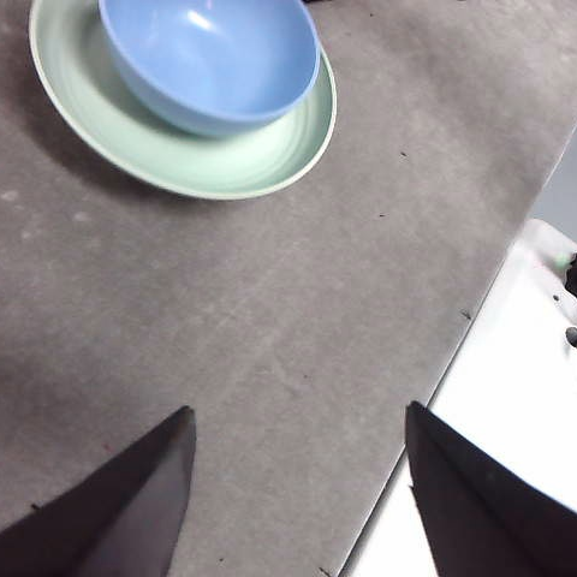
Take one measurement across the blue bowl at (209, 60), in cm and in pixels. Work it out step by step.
True size ≈ 13.9 cm
Edges: (116, 68), (317, 68)
Apparent size = 317 − 116 = 201 px
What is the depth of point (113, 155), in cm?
34.6
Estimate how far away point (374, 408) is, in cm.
36.7
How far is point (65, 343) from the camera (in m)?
0.315
